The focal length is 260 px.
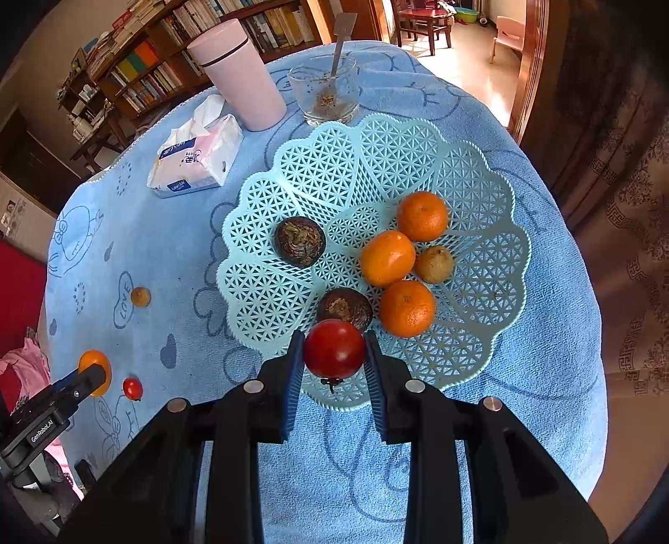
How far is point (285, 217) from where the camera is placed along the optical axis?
216mm

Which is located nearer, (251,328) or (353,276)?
(251,328)

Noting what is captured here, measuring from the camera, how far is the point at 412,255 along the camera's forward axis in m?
0.17

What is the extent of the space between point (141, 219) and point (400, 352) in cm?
38.9

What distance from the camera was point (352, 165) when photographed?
0.698 ft

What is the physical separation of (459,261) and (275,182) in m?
0.16

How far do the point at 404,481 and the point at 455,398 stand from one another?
0.08 m

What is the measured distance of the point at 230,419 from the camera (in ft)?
0.20

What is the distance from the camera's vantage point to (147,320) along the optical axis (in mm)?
250

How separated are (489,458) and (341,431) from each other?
0.472 feet

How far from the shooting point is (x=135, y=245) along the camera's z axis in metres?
0.29

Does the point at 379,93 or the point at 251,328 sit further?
the point at 379,93

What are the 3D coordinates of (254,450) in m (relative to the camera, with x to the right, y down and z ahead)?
(-0.021, 0.048, 0.056)

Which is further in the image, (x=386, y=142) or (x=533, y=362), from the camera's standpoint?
(x=386, y=142)

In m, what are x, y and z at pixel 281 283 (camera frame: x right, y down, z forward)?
(-0.040, 0.007, 0.203)

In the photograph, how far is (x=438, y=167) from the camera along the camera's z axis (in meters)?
0.18

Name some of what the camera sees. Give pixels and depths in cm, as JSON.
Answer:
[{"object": "teal lattice basket", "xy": [318, 168], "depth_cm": 21.3}, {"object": "small brown fruit", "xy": [435, 264], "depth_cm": 16.6}, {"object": "small red tomato", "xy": [133, 388], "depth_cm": 21.0}]

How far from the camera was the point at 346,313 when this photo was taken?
0.568ft
